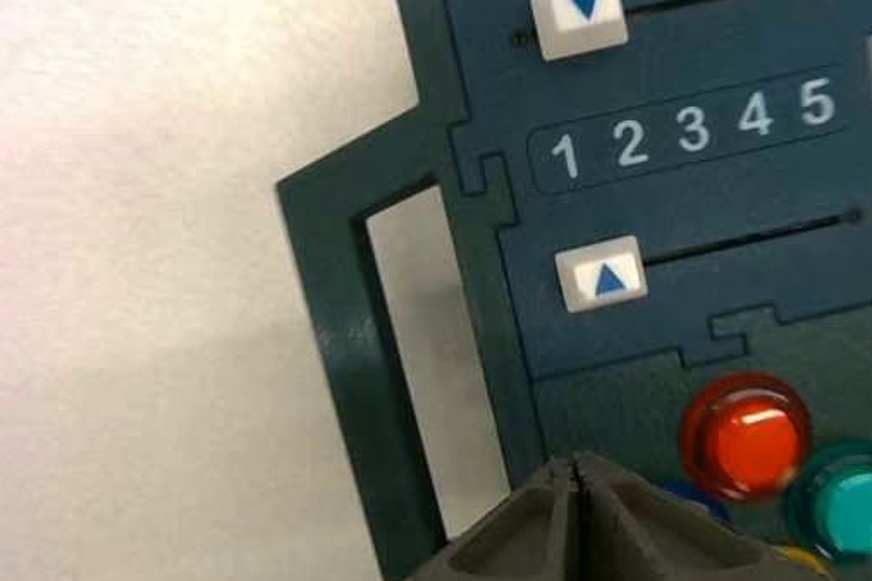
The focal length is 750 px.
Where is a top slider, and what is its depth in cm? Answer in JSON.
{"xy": [582, 19], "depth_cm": 15.4}
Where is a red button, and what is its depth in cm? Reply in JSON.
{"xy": [743, 437], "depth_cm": 17.8}
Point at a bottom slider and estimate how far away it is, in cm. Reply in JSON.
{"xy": [601, 274], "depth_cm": 16.9}
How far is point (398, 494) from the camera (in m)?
0.18
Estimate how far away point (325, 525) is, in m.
0.28
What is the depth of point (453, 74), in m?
0.17
